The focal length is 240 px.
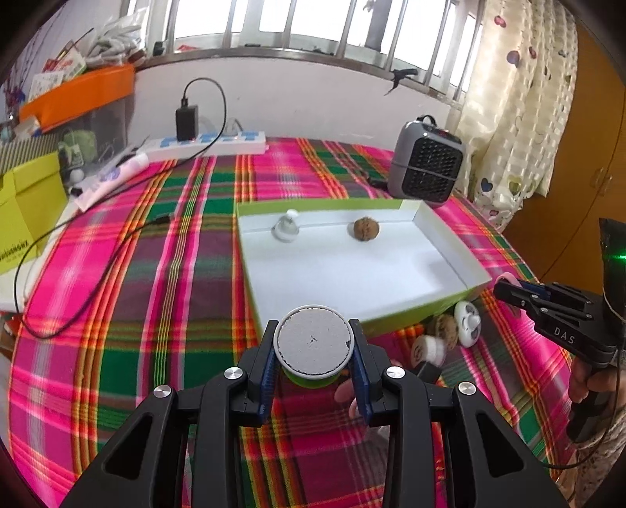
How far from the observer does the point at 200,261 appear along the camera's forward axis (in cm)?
20.7

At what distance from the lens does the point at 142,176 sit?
30.2 cm

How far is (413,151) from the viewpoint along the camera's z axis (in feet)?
0.959

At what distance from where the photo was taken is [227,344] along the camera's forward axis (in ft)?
0.523

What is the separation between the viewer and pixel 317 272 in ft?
0.726

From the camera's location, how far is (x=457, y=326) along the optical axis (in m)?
0.186

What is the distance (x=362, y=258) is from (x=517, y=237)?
1.019 metres

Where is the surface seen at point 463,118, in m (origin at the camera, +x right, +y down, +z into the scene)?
(0.466, -0.455, 0.532)

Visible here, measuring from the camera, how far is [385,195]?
13.95 inches

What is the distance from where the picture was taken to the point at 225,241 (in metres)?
0.231

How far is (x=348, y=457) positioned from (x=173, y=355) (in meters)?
0.139

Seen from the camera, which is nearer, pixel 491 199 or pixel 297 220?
pixel 297 220

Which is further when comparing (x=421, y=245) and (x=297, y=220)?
(x=421, y=245)

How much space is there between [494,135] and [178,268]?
886 millimetres

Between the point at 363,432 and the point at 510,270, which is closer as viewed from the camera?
the point at 363,432

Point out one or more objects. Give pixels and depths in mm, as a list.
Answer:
- walnut (366, 231): 251 mm
- box (352, 273): 228 mm
- round jar (312, 345): 96 mm

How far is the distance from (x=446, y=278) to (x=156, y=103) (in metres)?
0.679

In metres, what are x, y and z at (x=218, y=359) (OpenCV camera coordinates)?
(-0.066, 0.065, 0.151)
